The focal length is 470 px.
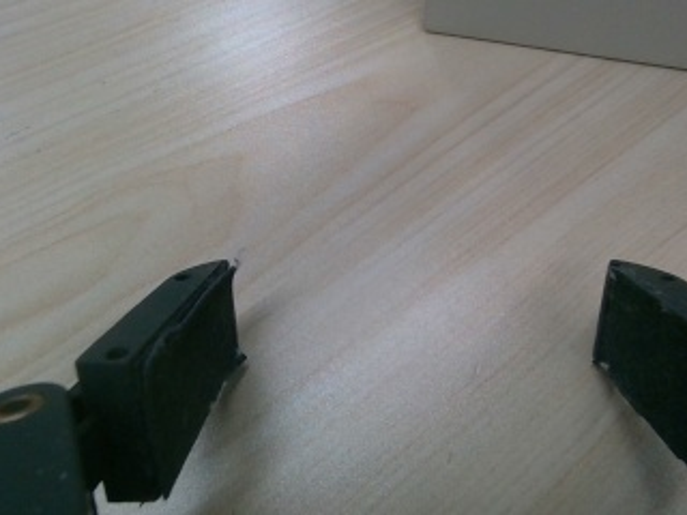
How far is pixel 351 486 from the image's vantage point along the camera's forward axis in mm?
96

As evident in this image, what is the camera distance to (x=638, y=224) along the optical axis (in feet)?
0.394

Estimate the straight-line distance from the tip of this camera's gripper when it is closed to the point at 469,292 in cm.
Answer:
1.5

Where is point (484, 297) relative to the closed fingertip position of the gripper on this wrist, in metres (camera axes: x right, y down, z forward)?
(0.018, 0.003, 0.002)

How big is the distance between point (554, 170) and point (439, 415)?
0.077 metres

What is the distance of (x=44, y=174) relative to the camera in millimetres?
137

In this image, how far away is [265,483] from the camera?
0.097m

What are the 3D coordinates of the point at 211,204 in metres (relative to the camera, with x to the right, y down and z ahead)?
(-0.036, -0.015, 0.130)

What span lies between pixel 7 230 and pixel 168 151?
47 millimetres

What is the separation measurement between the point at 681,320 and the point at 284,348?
78mm

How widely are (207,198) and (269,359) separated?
0.050 metres

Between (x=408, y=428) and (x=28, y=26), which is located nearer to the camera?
(x=408, y=428)

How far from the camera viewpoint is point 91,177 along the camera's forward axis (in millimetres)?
136

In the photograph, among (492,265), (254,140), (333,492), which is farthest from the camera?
(254,140)

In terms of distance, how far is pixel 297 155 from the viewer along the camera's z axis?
136 mm

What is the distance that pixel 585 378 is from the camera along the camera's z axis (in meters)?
0.103

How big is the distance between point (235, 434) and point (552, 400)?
7.0 centimetres

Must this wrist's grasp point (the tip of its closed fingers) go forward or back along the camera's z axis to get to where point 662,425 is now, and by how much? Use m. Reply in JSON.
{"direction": "back", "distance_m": 0.040}

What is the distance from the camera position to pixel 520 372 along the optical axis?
0.342 feet

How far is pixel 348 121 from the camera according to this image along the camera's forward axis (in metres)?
0.142

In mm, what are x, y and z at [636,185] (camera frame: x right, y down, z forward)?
(82, -20, 126)

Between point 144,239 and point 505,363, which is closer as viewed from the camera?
point 505,363

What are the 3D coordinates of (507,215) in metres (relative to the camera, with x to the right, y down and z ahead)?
(0.045, -0.011, 0.124)

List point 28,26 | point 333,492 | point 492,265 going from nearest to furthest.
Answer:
point 333,492, point 492,265, point 28,26

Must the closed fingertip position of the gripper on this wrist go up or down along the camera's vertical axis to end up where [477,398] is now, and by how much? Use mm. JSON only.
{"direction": "down", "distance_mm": 25}

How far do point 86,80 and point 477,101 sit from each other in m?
0.127
